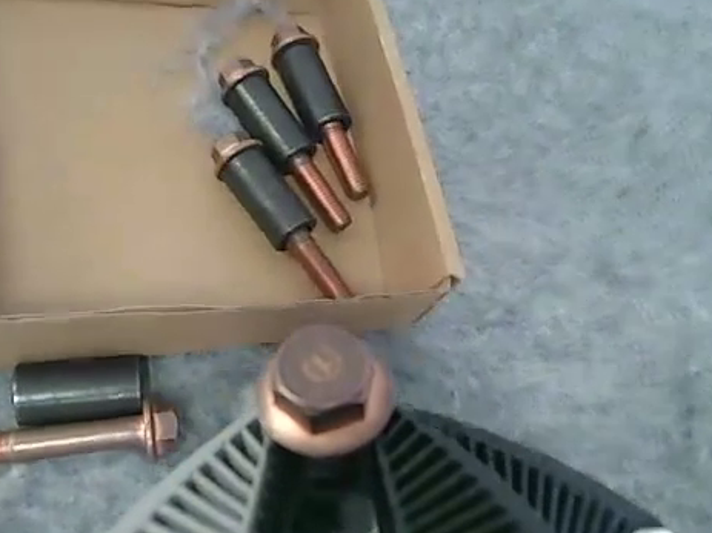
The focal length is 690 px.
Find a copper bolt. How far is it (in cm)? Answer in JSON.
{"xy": [323, 381], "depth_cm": 11.3}
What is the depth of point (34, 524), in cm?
20.5
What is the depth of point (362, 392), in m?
0.114
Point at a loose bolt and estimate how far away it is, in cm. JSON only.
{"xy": [28, 446], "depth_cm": 20.2}
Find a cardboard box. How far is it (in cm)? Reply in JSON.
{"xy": [80, 162], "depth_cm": 25.2}
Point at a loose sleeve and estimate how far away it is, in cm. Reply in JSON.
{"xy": [80, 390], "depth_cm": 19.9}
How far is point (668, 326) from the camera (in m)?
0.294
